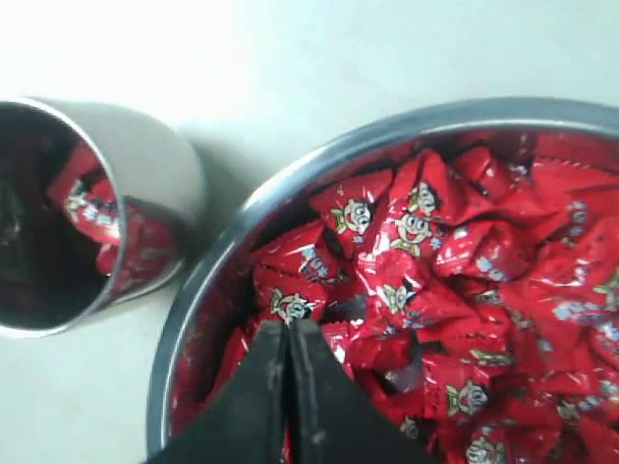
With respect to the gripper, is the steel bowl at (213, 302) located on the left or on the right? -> left
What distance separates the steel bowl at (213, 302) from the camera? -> around 18 centimetres
